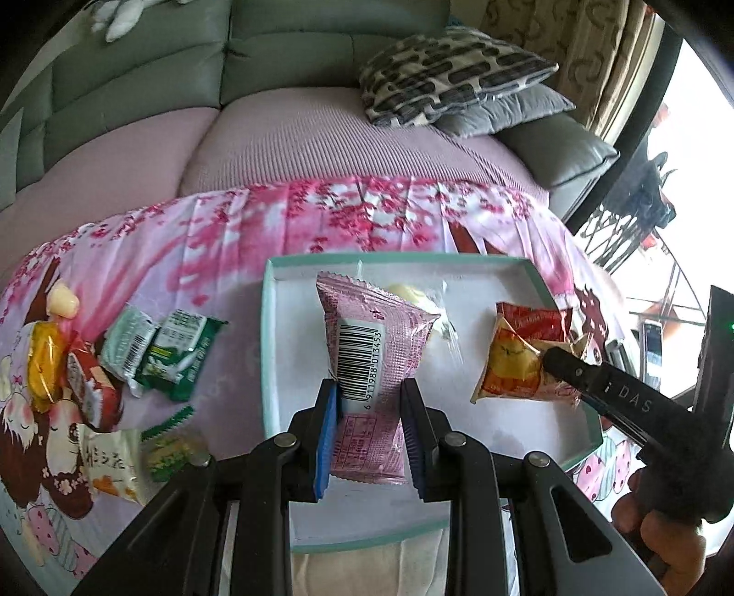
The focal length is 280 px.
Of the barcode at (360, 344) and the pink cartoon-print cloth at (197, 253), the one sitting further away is the pink cartoon-print cloth.
